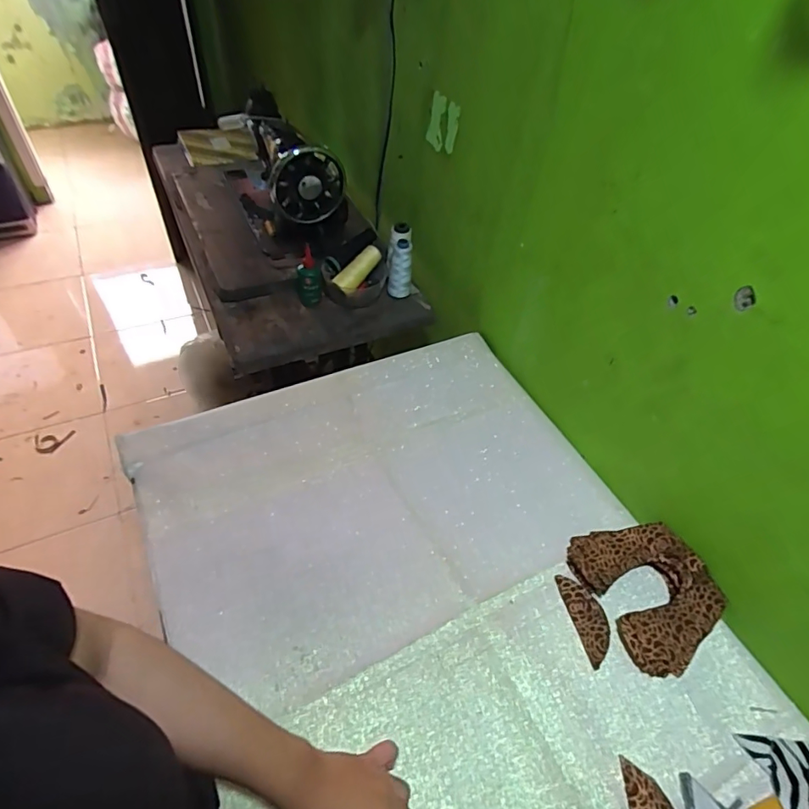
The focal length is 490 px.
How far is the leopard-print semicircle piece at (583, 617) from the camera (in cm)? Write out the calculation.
Edges: (557, 574), (598, 669)
True size ≈ 12.6 cm
Size in the image = √((598 - 557)² + (669 - 574)²) = 103 px
Distance = focal length · true size / size in the image = 490 · 12.6 / 103 = 59.9 cm
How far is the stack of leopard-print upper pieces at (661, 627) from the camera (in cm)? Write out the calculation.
Edges: (586, 534), (682, 674)
True size ≈ 21.2 cm
Size in the image = √((682 - 586)² + (674 - 534)²) = 170 px
Distance = focal length · true size / size in the image = 490 · 21.2 / 170 = 61.1 cm
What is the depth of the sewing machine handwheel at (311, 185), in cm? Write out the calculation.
Edges: (306, 145), (306, 225)
True size ≈ 14.5 cm
Size in the image = 225 - 145 = 80 px
Distance = focal length · true size / size in the image = 490 · 14.5 / 80 = 88.8 cm
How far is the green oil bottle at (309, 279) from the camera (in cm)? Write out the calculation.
Edges: (307, 244), (307, 307)
True size ≈ 11.8 cm
Size in the image = 307 - 244 = 63 px
Distance = focal length · true size / size in the image = 490 · 11.8 / 63 = 91.8 cm
